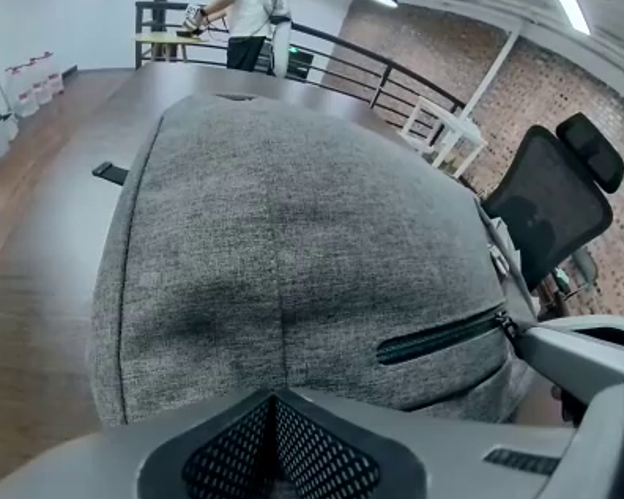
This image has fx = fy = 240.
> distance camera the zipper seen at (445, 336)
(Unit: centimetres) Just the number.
10.8
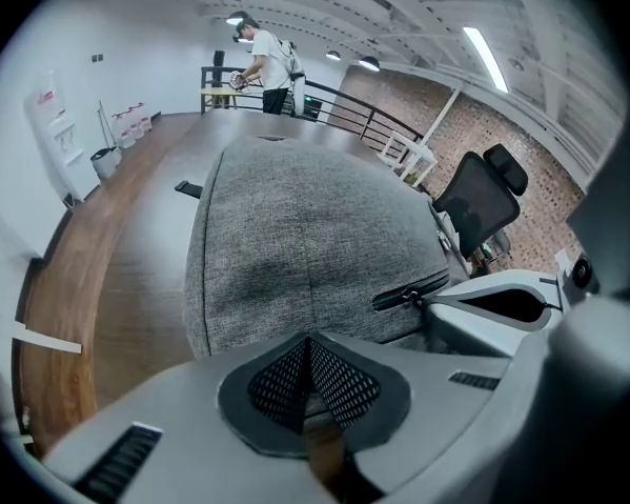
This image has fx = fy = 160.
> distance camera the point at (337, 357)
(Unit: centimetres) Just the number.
7.1
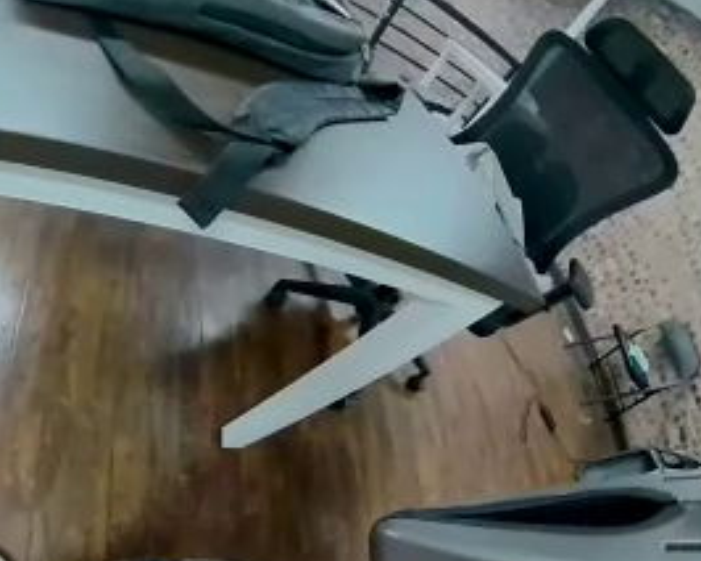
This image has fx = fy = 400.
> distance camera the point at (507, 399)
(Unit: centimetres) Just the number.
194.4
